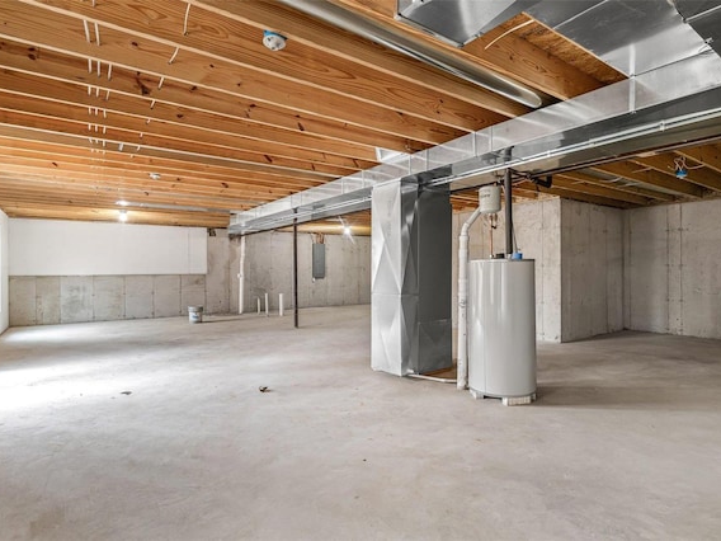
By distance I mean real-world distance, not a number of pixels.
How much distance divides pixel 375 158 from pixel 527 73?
2.00 metres

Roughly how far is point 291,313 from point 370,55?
8.66 metres

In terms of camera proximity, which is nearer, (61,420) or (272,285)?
(61,420)

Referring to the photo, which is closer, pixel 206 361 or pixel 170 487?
pixel 170 487

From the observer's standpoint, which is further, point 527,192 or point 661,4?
point 527,192

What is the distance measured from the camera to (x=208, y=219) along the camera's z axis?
30.0 feet

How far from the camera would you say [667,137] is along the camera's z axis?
273 centimetres

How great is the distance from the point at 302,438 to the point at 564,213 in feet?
17.8

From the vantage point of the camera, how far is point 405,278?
170 inches

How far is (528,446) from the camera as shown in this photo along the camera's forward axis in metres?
2.59

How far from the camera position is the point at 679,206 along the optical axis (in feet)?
21.6

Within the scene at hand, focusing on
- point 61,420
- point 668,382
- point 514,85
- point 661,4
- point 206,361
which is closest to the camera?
point 661,4

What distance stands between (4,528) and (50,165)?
4.12m

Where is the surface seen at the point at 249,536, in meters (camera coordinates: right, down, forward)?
(-0.46, 1.12, 1.76)

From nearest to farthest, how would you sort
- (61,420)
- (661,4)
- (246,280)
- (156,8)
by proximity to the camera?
(661,4) < (156,8) < (61,420) < (246,280)

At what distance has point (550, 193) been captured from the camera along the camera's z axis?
607cm

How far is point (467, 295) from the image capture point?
12.7 feet

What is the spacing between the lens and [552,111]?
286 centimetres

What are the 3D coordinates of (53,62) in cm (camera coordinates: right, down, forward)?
(-183, -124, 255)

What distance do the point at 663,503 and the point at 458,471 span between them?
0.96m

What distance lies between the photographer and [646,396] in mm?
3540

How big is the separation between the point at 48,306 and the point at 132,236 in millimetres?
2150

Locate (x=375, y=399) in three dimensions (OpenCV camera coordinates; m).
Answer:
(0.13, 1.11, 3.57)
